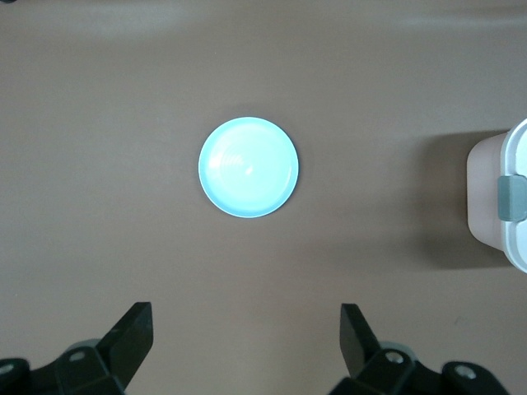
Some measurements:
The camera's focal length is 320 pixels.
Question: What's the minimum gripper opening that fits around the light blue plate near (248, 166)? Use metres.
Answer: Approx. 0.184 m.

Question: Say the depth of the light blue plate near (248, 166). Use metres.
Answer: Approx. 0.603 m.

